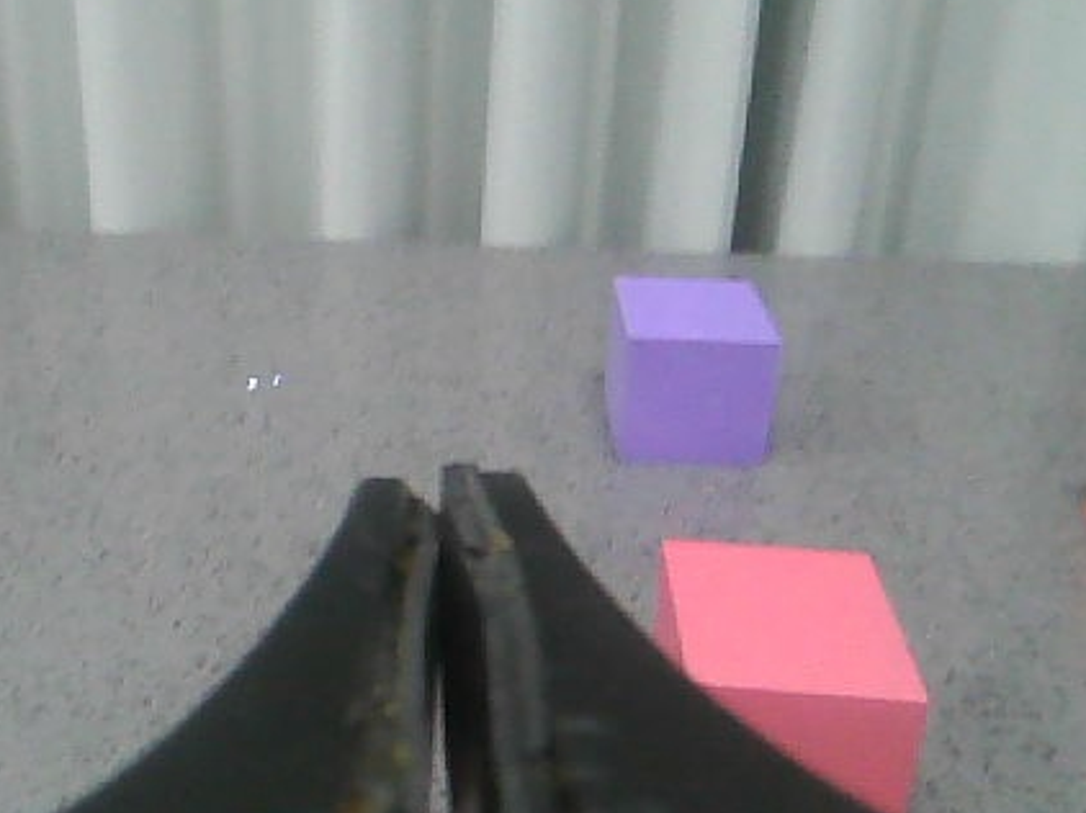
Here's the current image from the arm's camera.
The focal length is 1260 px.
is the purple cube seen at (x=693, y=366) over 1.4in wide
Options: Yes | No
Yes
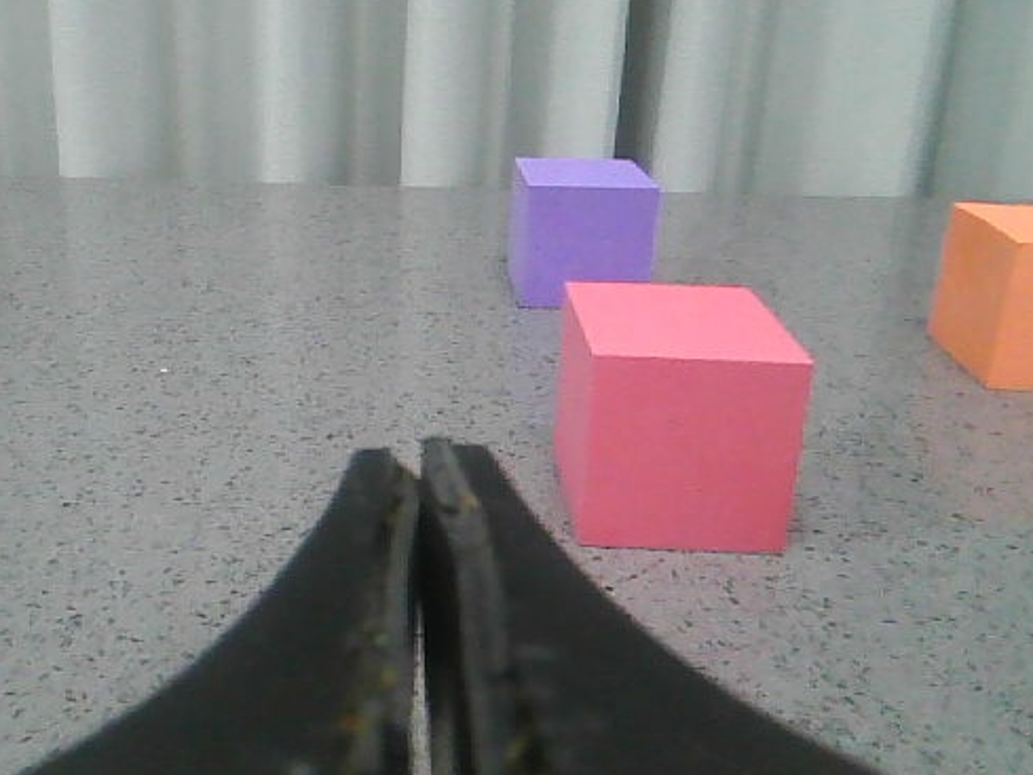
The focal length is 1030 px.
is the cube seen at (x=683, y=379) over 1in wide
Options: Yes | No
Yes
